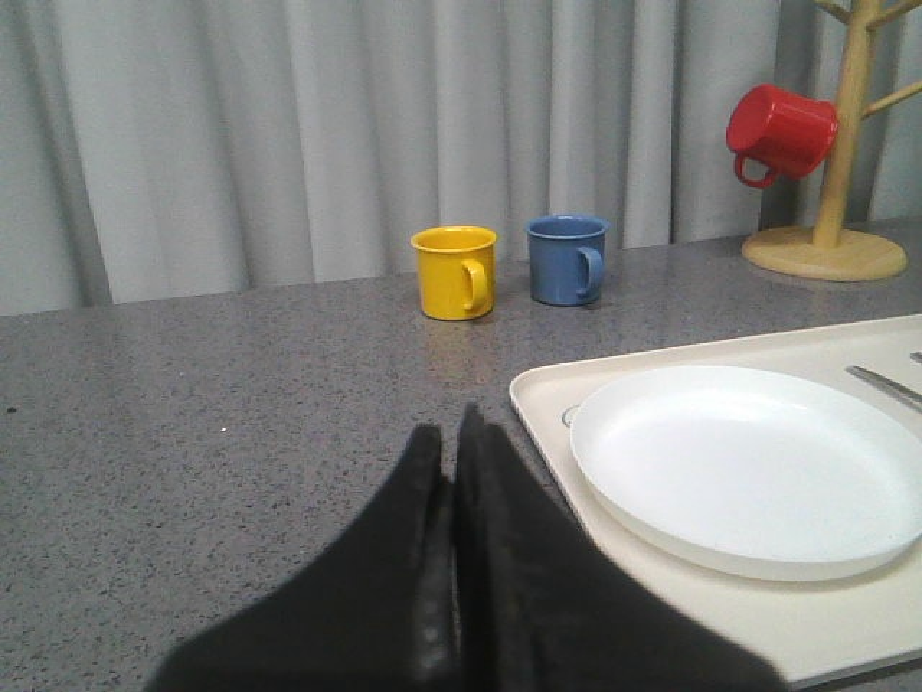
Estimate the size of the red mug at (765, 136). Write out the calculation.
Real size ≈ 10.0 cm
Endpoints: (727, 125), (825, 155)
Size in pixels = √((825 - 727)² + (155 - 125)²) = 102 px
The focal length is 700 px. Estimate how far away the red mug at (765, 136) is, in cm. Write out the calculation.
Depth = focal length · real size / size in pixels = 700 · 10.0 / 102 = 68.6 cm
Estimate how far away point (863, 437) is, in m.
0.408
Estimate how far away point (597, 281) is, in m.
0.639
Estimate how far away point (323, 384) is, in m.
0.532
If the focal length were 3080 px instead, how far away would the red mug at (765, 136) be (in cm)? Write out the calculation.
Depth = focal length · real size / size in pixels = 3080 · 10.0 / 102 = 302.0 cm
